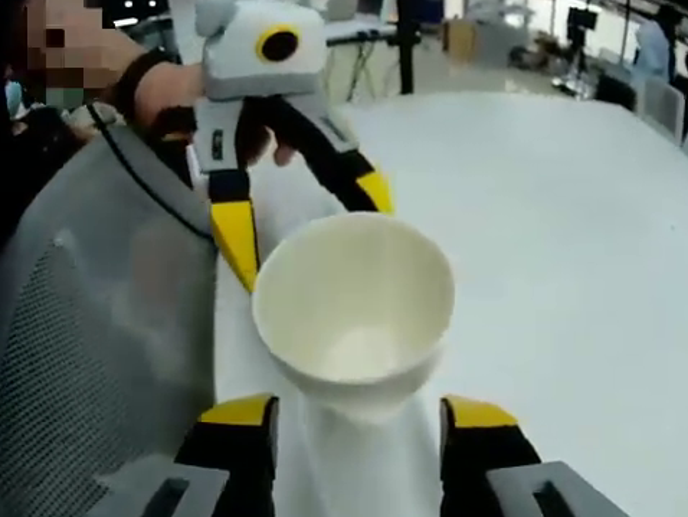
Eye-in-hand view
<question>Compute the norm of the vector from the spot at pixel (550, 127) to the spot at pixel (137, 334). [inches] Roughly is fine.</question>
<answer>roughly 27 inches</answer>
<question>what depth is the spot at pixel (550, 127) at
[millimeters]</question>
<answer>roughly 446 millimeters</answer>
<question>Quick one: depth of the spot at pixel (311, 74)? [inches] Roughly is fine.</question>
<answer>roughly 7 inches</answer>
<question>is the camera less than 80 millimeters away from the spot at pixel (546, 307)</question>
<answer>no</answer>
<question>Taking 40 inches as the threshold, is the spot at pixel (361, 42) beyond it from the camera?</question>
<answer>no</answer>
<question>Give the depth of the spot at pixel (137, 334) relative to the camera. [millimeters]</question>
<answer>roughly 181 millimeters</answer>
